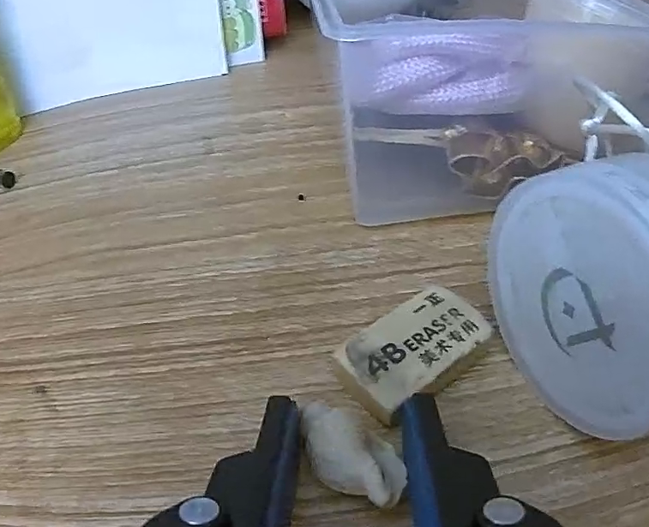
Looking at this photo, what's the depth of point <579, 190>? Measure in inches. 3.9 in.
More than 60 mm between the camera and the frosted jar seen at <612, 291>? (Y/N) Y
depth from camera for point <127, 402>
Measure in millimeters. The camera is 137 mm from point <127, 402>.
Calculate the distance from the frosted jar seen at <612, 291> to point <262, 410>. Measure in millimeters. I get 91 mm.
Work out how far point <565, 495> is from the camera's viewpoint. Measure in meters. 0.110 m.
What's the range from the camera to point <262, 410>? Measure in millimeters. Estimated at 134 mm.
